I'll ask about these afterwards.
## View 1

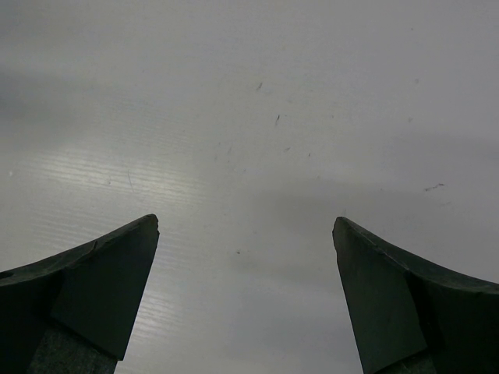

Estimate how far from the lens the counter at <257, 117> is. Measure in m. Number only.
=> 0.277
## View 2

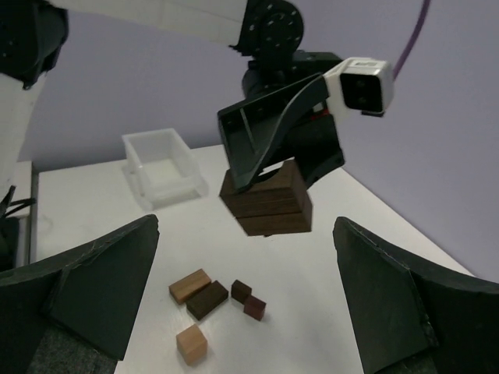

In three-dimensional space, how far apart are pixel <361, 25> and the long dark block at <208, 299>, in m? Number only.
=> 0.650
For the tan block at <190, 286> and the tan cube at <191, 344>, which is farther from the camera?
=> tan block
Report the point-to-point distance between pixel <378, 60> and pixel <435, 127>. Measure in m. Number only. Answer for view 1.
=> 0.081
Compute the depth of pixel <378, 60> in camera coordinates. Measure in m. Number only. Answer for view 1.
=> 0.287
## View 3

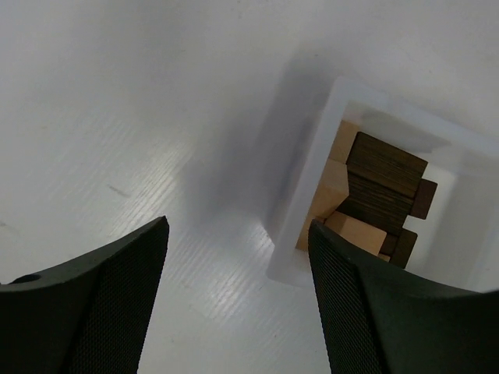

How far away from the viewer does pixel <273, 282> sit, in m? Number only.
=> 0.254
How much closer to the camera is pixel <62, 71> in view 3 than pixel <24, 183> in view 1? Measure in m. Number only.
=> 0.049
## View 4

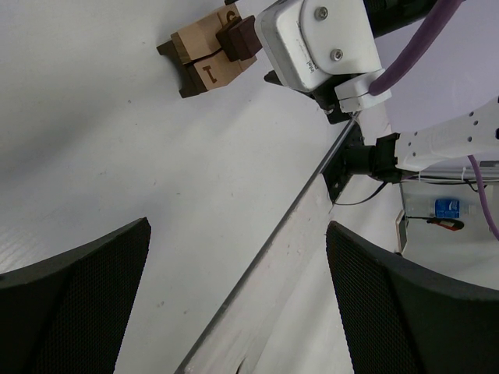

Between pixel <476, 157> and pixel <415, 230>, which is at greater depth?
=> pixel <415, 230>
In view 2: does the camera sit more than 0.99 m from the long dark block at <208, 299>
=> no
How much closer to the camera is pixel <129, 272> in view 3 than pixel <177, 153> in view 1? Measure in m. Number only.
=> 0.166
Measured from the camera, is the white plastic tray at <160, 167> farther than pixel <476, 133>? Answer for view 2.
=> yes
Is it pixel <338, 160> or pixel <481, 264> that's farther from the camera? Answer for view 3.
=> pixel <481, 264>
